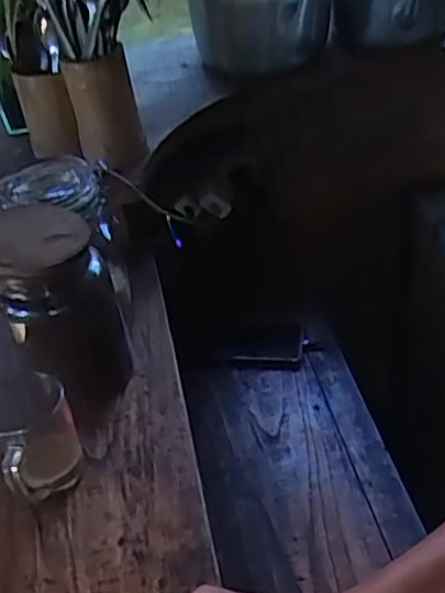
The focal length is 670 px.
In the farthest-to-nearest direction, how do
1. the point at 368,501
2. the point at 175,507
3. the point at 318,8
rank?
the point at 318,8, the point at 368,501, the point at 175,507

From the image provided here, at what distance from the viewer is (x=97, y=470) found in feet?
1.924

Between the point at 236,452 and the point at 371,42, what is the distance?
0.593m

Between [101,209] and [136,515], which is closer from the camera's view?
[136,515]

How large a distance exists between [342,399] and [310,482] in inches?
5.05

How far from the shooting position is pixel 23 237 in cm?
57.8

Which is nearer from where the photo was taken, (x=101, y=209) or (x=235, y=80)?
(x=101, y=209)

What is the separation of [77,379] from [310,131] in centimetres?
56.5

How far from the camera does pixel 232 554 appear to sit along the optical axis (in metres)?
0.656

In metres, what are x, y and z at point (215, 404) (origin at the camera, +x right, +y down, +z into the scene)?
(-0.008, 0.137, 0.823)

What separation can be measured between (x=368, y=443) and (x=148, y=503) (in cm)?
31.0

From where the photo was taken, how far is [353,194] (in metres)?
1.100

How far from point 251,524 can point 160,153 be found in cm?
45.6

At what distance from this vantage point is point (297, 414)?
80.3 cm

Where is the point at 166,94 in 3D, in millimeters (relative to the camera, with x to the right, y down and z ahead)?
(-74, -264, 963)

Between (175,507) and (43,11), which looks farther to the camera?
(43,11)

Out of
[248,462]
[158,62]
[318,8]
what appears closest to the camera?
[248,462]

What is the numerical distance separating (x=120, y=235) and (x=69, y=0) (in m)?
0.232

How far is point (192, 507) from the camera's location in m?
0.543

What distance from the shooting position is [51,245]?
573mm

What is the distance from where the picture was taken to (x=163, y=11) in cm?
99.6

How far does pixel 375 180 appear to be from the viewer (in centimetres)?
110.9

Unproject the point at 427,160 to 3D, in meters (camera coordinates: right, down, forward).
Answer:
(0.344, -0.220, 1.149)
